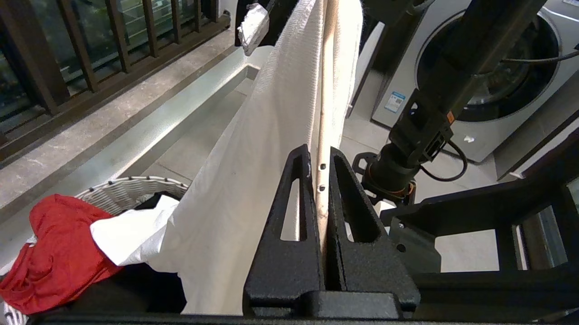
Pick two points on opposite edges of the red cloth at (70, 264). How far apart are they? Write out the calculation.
Physical size ~ 15.9 cm
Endpoints: (24, 244), (104, 279)
Apparent size = sqrt((104 - 24)**2 + (279 - 244)**2) = 87 px
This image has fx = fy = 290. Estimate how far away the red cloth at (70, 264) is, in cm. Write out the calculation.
Distance = focal length * physical size / apparent size = 290 * 15.9 / 87 = 53.0 cm
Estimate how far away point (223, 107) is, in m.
1.422
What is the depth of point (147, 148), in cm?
107.2
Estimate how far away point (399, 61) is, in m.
1.315
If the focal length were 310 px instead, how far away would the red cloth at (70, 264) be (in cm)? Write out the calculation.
Distance = focal length * physical size / apparent size = 310 * 15.9 / 87 = 56.7 cm
